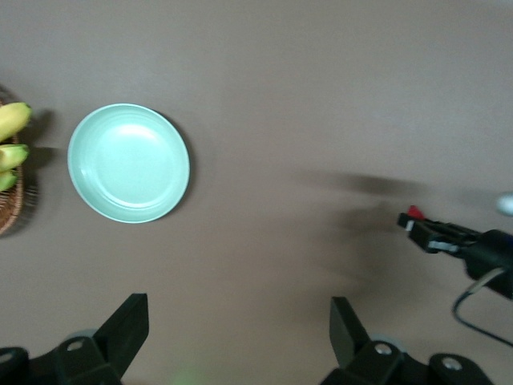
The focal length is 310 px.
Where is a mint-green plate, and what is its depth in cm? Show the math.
Location: (129, 166)
Opposite edges: (68, 163), (189, 163)
Apparent span = 189 - 68 = 121 px
True span ≈ 19.9 cm
Distance from the camera = focal length × true span / apparent span = 310 × 19.9 / 121 = 51.0 cm
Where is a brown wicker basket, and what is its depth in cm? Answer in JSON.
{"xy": [11, 198], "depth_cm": 52.8}
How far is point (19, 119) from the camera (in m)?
0.463
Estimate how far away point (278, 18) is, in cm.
49.1
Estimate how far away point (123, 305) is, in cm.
13.4
